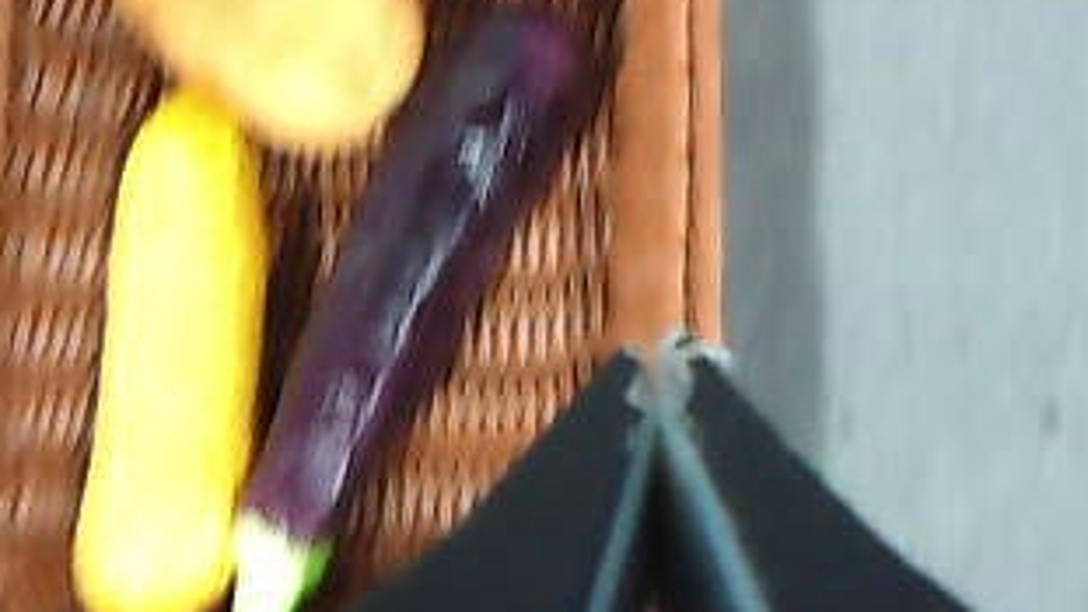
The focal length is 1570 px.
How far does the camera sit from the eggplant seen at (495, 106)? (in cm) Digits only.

39.0

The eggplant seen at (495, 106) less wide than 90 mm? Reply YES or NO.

YES

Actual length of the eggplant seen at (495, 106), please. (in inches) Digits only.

6.3

